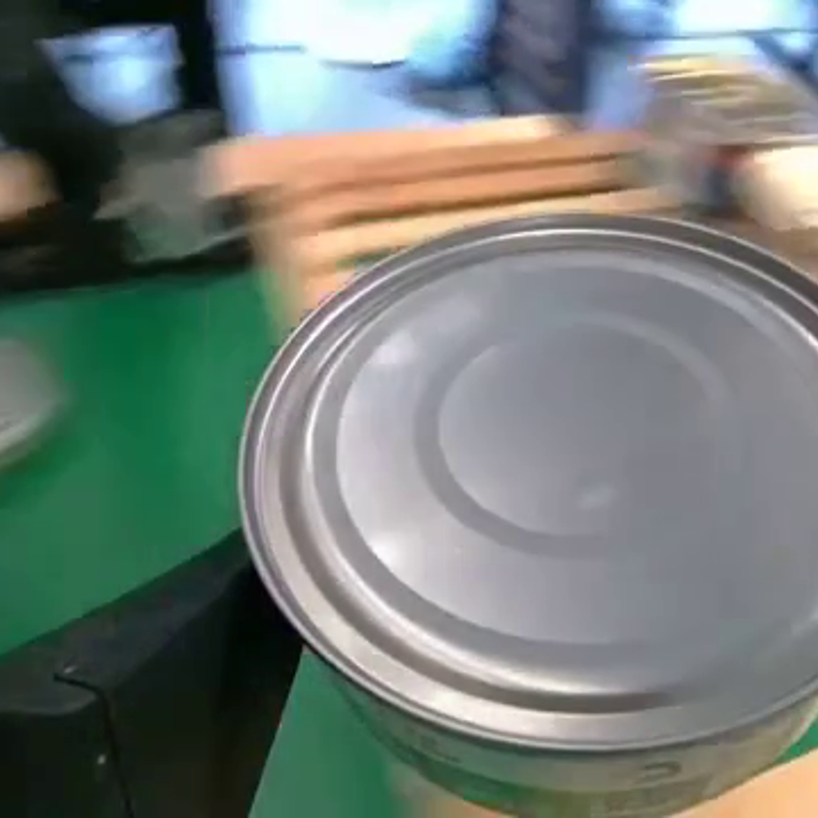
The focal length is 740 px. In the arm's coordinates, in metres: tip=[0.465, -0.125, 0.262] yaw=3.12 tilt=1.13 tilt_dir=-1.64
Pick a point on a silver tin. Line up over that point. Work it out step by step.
Silver tin: at (589, 501)
Spot straight below the gripper: (581, 538)
Gap right in the picture: about -0.004 m
Gap up in the picture: about -0.011 m (measured parallel to the ground, though from here the point appears above the landing spot)
Picture right, in the arm's axes = (cos(yaw), sin(yaw)) = (cos(3.12), sin(3.12)) = (-1.000, 0.022)
Picture up, in the arm's axes = (-sin(yaw), cos(yaw)) = (-0.022, -1.000)
Move = gap right * picture right + gap up * picture up = -0.004 * (-1.000, 0.022) + (-0.011) * (-0.022, -1.000) = (0.004, 0.011) m
Target = tip + move = (0.465, -0.125) + (0.004, 0.011) = (0.469, -0.114) m
Distance to move = sqrt(0.004^2 + 0.011^2) = 0.012 m
Lined up already (within 0.02 m)? 0.012 < 0.02, so yes
